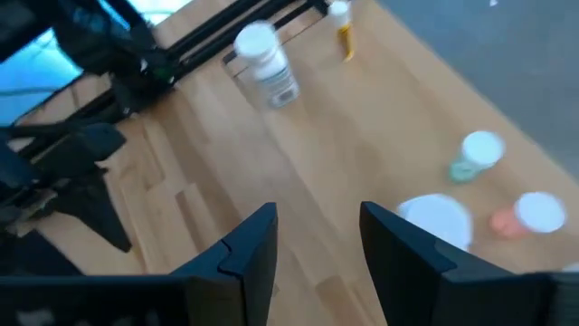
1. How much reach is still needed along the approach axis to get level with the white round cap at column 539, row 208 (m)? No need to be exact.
0.07 m
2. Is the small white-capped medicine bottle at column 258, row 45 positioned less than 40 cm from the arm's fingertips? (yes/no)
yes
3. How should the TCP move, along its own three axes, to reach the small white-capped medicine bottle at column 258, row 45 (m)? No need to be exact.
left by 0.05 m, up by 0.06 m and forward by 0.19 m
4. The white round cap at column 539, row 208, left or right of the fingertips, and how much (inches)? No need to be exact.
right by 6 in
